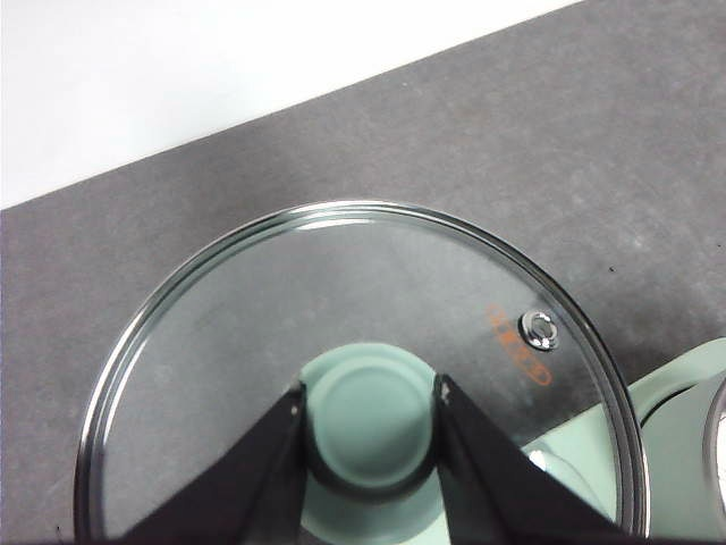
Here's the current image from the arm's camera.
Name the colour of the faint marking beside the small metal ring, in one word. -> Orange
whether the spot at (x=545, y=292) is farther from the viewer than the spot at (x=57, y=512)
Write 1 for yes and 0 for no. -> 0
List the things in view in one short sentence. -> A glass lid with a pale green knob, black gripper fingers, part of a pale green object and a dark grey surface next to a white area are in view.
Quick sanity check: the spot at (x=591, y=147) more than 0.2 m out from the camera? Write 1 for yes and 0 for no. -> 1
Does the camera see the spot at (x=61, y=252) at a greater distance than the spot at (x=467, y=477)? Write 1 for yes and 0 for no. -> 1
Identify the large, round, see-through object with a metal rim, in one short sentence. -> It is a glass pot lid.
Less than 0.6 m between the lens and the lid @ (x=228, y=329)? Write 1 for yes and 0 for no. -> 1
